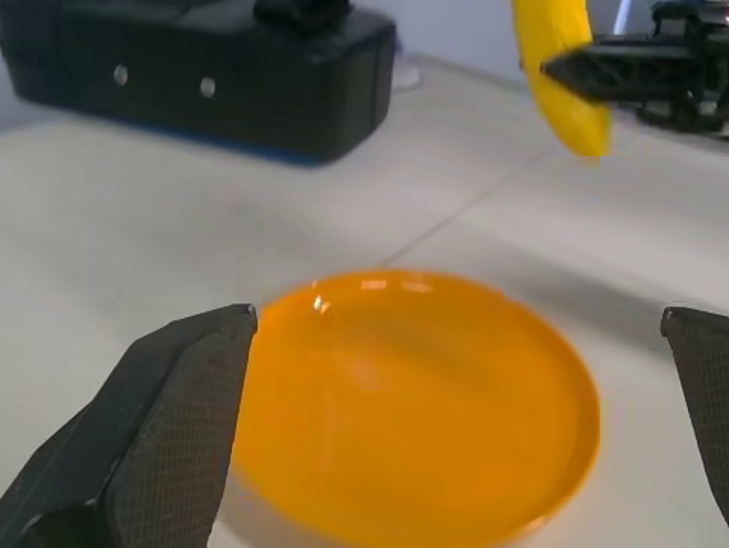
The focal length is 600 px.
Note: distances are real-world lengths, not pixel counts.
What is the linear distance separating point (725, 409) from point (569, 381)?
246 millimetres

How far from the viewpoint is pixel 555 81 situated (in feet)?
0.935

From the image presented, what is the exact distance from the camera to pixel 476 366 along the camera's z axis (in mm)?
332

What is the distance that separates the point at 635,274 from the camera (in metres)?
0.419

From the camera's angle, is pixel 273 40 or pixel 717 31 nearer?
pixel 717 31

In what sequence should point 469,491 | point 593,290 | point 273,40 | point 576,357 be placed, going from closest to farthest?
point 469,491 → point 576,357 → point 593,290 → point 273,40

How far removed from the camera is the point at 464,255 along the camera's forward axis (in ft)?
1.429

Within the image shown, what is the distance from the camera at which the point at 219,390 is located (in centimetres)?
8.6

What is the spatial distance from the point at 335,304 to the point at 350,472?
0.126 metres

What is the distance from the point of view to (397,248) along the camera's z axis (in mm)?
445

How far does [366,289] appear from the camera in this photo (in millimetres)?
383

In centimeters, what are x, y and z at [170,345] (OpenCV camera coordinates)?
(-2.5, 0.9, 7.9)

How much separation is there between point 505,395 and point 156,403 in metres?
0.268

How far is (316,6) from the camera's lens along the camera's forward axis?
53.9 centimetres

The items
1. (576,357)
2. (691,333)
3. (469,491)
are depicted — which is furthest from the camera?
(576,357)

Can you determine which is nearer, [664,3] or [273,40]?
[664,3]

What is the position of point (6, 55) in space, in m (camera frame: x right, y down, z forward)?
(-0.330, -0.202, 0.574)

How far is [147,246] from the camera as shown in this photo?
1.418 ft

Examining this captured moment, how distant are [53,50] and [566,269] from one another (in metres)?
0.489

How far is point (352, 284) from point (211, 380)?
29.9cm

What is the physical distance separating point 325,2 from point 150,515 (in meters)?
0.558

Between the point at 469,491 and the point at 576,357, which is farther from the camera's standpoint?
the point at 576,357

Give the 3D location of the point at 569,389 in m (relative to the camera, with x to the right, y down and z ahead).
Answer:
(0.109, 0.061, 0.311)
